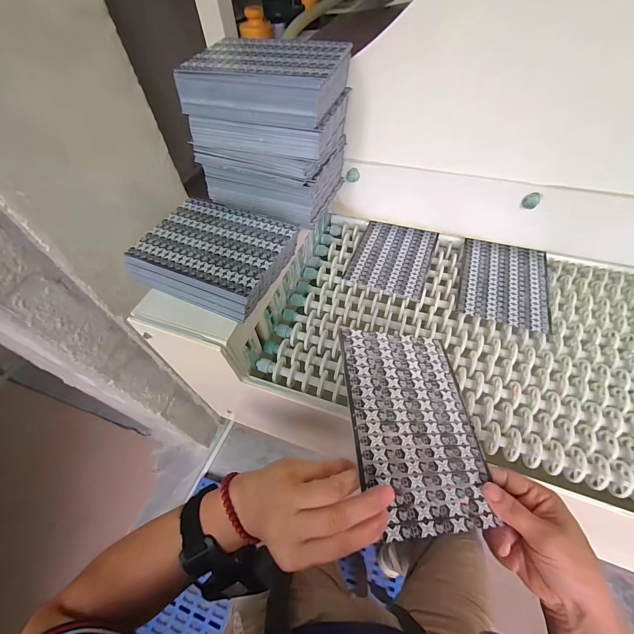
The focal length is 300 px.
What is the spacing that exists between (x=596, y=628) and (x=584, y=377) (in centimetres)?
30.8

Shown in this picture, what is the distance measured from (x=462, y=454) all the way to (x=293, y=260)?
379mm

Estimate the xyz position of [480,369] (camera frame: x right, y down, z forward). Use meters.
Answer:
(0.248, 0.080, 0.456)

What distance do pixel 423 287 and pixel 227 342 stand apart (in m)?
0.351

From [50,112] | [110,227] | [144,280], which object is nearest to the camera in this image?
[144,280]

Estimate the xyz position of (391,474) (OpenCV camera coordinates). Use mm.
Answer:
(66, 138, 265)

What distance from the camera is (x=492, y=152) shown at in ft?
2.001

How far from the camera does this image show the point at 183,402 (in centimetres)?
102.8

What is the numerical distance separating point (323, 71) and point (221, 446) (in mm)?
1321

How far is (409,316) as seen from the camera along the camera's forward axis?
524 mm

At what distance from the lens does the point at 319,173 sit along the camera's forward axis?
0.454 meters

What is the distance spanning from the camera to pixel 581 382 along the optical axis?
0.439 m

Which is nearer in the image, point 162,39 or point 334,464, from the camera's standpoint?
point 334,464

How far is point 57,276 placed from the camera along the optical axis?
1.793 feet

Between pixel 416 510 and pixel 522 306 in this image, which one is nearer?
pixel 416 510

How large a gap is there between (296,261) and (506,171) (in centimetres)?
47.0

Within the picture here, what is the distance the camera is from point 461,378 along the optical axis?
0.441 meters

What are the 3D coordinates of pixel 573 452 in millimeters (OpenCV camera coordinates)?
(327, 173, 383)

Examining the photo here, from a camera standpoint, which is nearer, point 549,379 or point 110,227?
point 549,379

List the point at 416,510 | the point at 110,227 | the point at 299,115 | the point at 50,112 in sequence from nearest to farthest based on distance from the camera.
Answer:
the point at 416,510 < the point at 299,115 < the point at 50,112 < the point at 110,227

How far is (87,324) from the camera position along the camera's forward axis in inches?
24.55

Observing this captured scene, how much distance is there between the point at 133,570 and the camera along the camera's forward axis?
0.279 meters

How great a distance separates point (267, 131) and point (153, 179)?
0.404 meters
